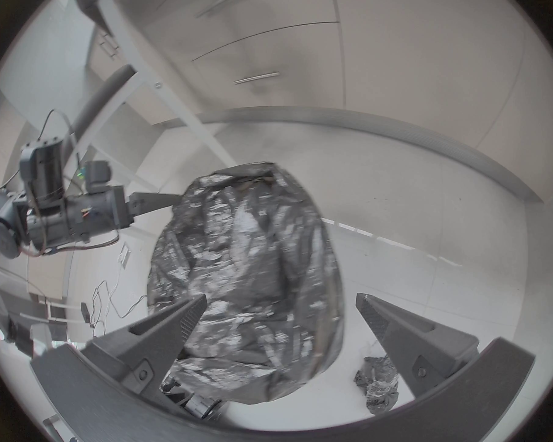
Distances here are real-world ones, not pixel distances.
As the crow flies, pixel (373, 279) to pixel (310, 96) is 485 mm.
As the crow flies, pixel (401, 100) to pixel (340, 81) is 149 mm.
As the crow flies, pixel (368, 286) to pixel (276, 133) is 558 mm.
